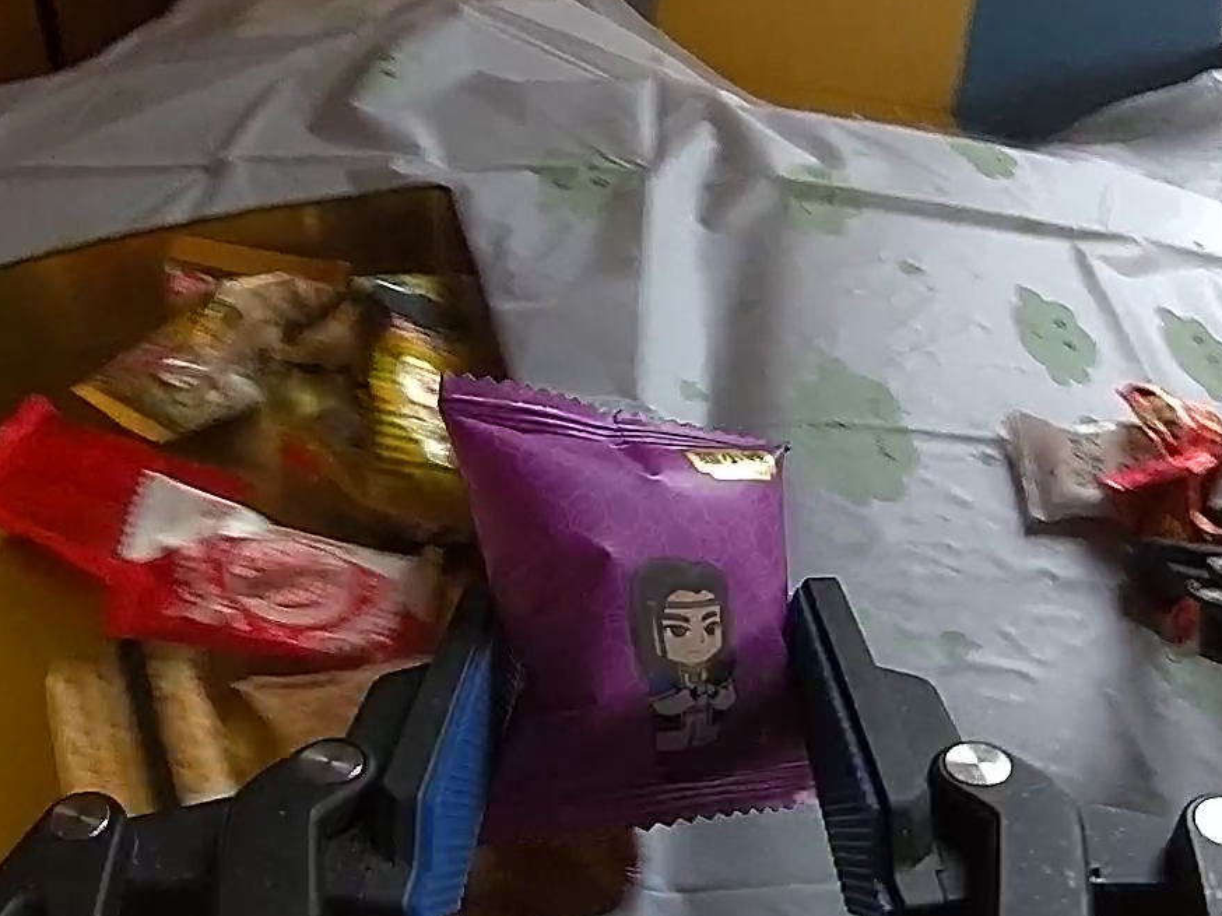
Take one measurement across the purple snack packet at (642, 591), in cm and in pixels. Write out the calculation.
True size ≈ 3.7 cm
Opposite edges: (498, 606), (786, 578)
Size in the image = √((786 − 498)² + (606 − 578)²) = 289 px
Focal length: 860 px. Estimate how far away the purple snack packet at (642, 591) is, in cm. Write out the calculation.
Distance = focal length × true size ÷ size in the image = 860 × 3.7 ÷ 289 = 11.0 cm
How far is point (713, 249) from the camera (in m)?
0.395
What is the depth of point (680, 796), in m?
0.100
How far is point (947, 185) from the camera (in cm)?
45.4
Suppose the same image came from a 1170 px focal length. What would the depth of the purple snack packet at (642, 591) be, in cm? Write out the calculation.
Distance = focal length × true size ÷ size in the image = 1170 × 3.7 ÷ 289 = 15.0 cm
